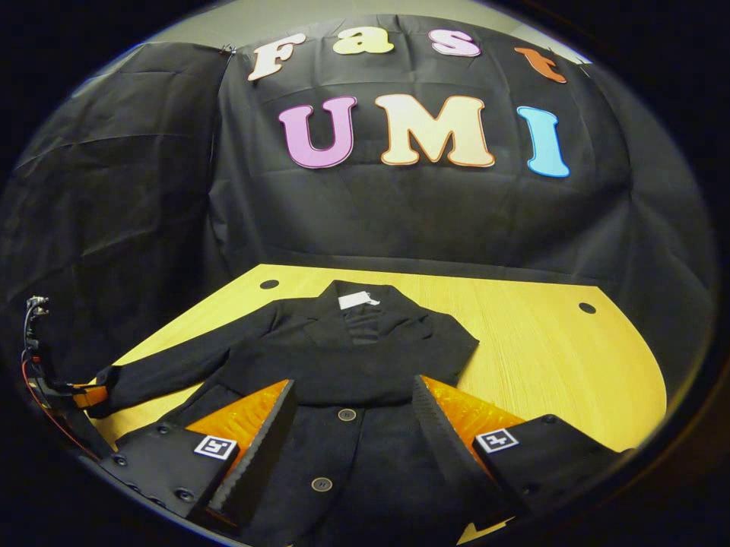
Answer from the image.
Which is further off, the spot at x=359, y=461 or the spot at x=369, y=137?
spot at x=369, y=137
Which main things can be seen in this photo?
Gripper fingers, garment, table, dark backdrop, colourful letters
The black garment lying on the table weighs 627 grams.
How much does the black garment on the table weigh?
The black garment weighs 627 grams.
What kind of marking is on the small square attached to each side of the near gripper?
Each square has a black-and-white marker pattern on it.
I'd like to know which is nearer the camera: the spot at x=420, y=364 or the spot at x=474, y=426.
spot at x=474, y=426
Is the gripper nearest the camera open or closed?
The gripper is open, with a gap between its two fingers.
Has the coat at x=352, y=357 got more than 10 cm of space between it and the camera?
Yes.
